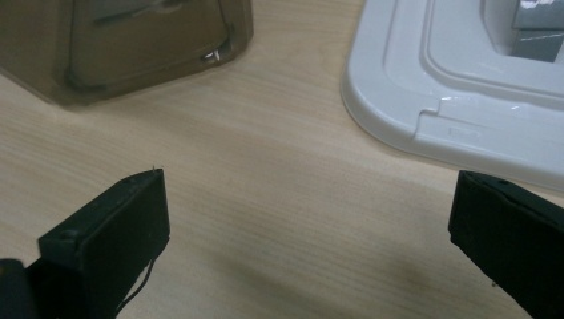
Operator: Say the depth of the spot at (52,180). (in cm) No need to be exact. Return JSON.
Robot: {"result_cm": 14}
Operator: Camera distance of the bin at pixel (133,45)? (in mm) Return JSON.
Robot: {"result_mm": 144}
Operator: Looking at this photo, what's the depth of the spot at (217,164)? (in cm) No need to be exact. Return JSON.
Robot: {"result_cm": 14}
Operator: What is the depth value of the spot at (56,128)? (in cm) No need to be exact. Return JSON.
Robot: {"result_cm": 16}
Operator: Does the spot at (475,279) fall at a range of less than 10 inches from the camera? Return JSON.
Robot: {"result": true}
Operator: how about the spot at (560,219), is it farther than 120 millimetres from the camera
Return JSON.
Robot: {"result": false}
